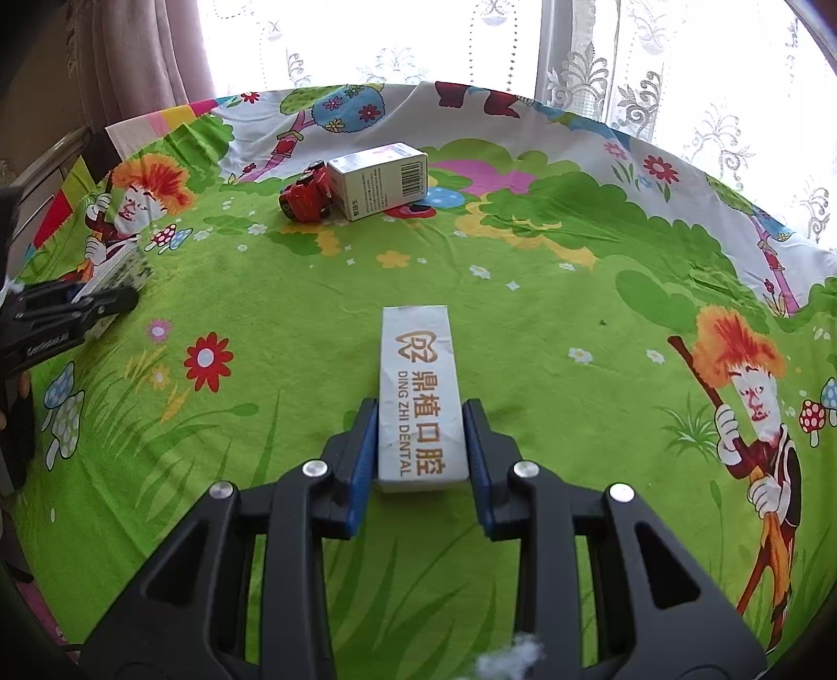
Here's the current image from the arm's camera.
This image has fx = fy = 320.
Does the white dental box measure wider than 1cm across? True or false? true
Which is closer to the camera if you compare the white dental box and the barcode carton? the white dental box
